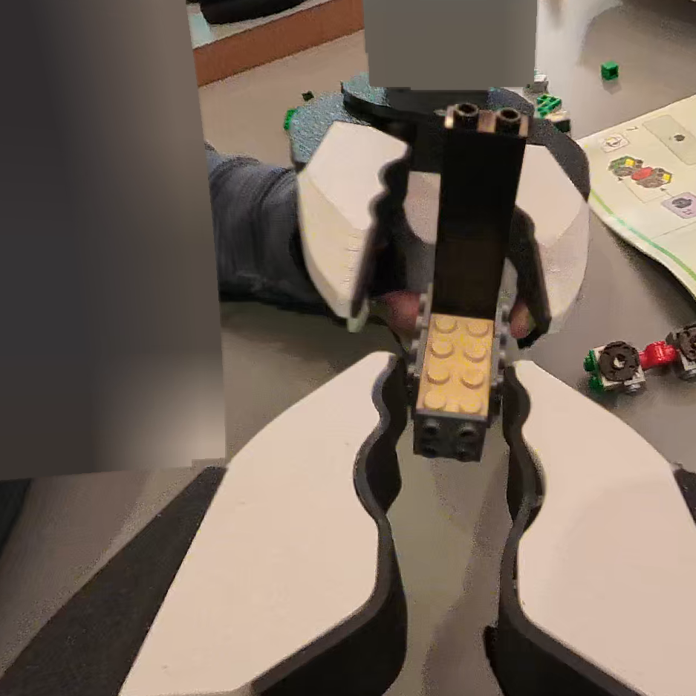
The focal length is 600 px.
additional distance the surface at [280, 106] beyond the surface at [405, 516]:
30.7 cm.
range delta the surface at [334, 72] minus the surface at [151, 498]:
26.2 cm.
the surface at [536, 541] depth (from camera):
7.5 cm.
